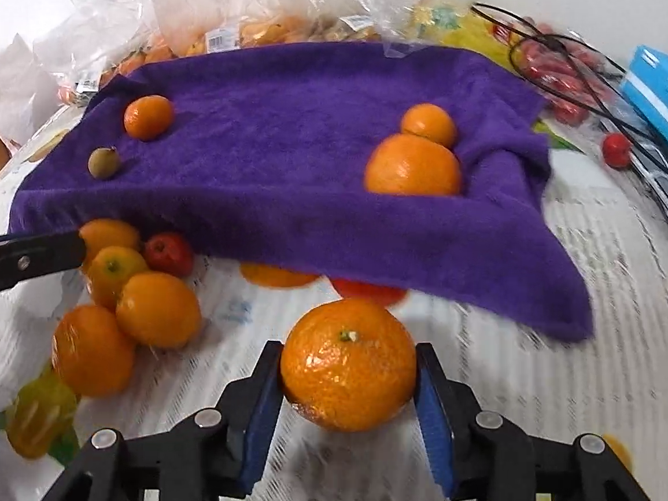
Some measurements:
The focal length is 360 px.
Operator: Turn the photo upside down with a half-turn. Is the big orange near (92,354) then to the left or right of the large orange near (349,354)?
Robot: Right.
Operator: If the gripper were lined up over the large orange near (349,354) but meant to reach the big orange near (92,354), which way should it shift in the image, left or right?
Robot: Left.
